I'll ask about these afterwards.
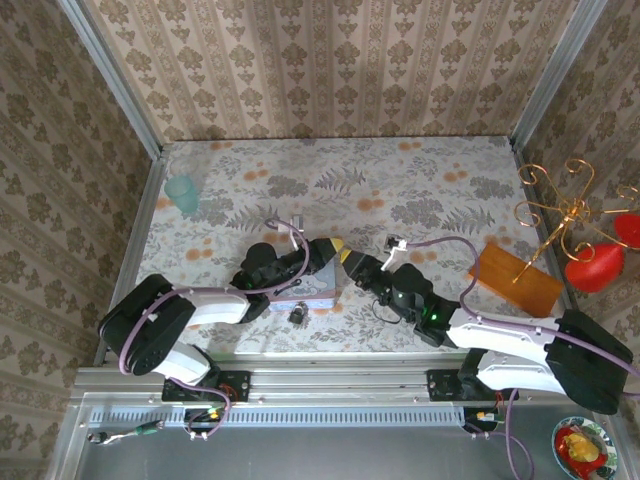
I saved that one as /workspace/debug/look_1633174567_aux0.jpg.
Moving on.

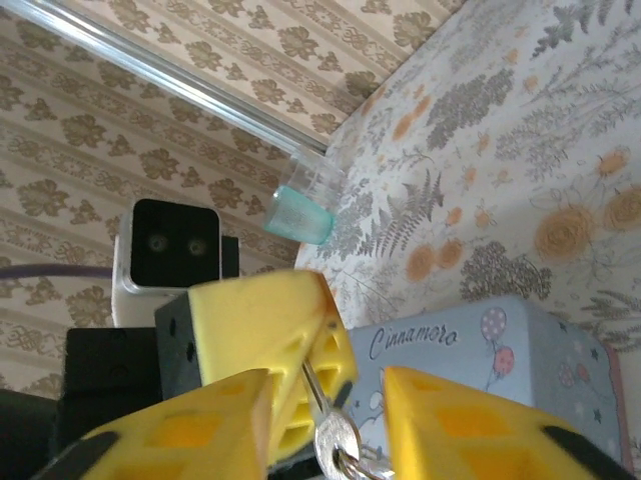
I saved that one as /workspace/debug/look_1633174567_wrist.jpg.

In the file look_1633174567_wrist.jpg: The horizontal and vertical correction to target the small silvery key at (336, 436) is 3 millimetres to the right and 31 millimetres down.
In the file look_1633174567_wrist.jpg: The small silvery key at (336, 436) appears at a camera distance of 116 millimetres.
